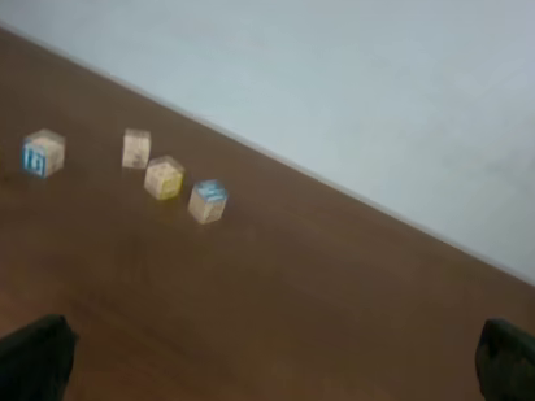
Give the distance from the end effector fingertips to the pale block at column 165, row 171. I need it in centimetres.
41.8 cm.

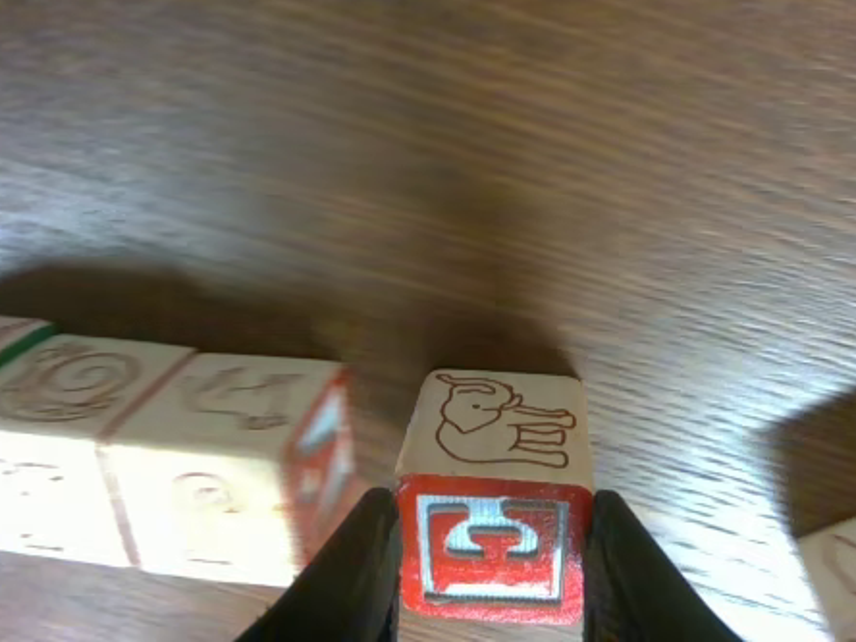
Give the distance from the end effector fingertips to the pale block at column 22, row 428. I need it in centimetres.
7.7 cm.

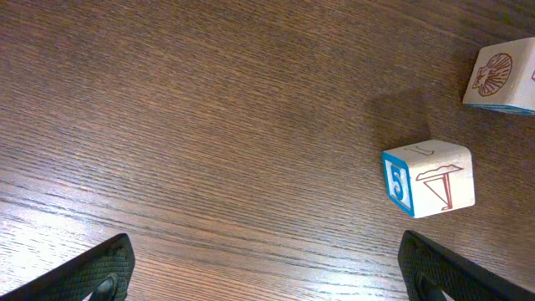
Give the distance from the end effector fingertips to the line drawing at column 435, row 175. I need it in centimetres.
9.1 cm.

